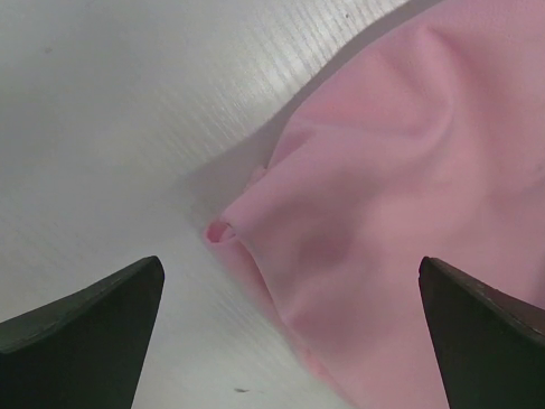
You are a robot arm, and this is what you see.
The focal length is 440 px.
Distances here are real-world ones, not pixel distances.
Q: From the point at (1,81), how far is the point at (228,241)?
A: 10.3 centimetres
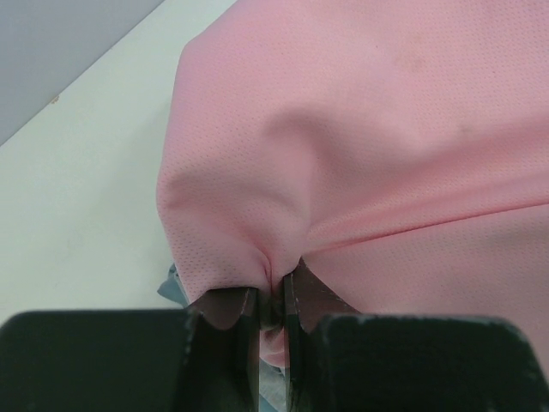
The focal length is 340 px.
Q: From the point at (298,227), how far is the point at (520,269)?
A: 9.9 centimetres
